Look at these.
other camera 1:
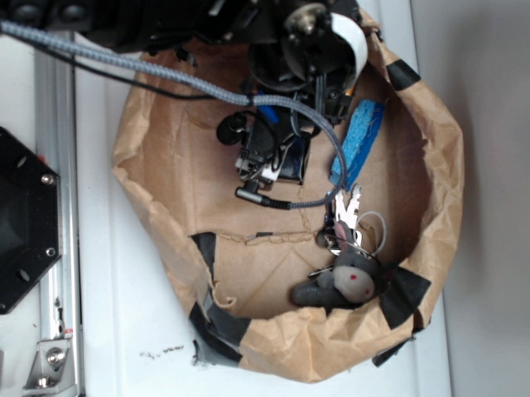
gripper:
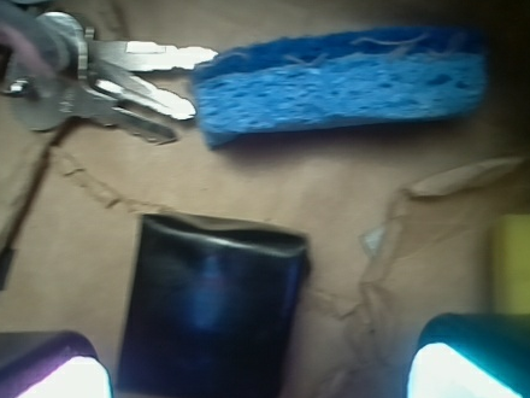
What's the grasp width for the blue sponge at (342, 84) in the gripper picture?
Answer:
0.021 m.
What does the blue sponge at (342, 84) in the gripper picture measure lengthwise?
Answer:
0.067 m.
